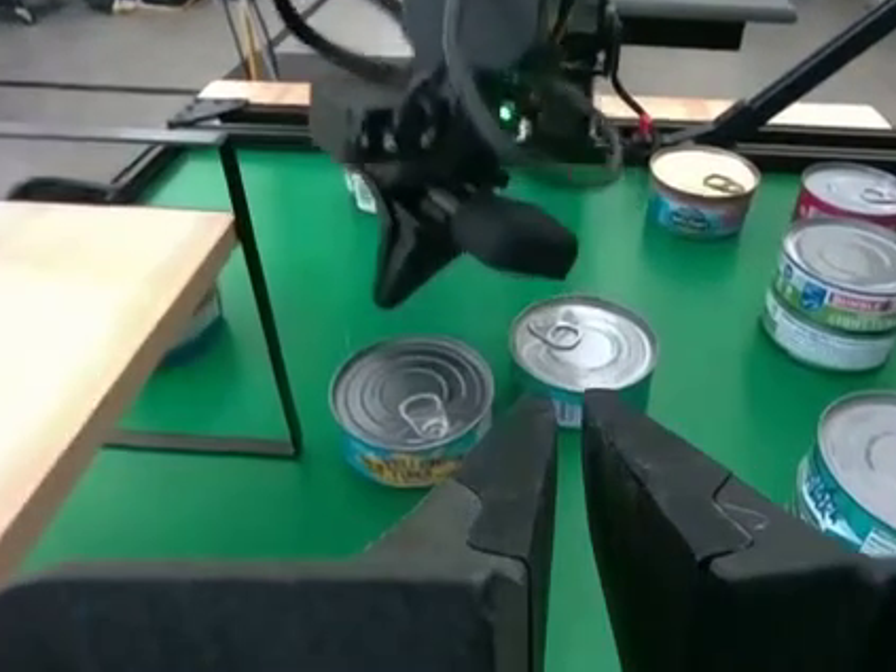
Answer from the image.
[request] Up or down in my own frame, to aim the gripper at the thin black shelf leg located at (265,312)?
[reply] down
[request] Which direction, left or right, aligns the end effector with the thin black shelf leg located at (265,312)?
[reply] left
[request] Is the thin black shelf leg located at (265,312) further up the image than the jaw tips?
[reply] yes
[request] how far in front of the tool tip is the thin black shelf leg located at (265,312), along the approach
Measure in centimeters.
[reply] about 19.2 cm
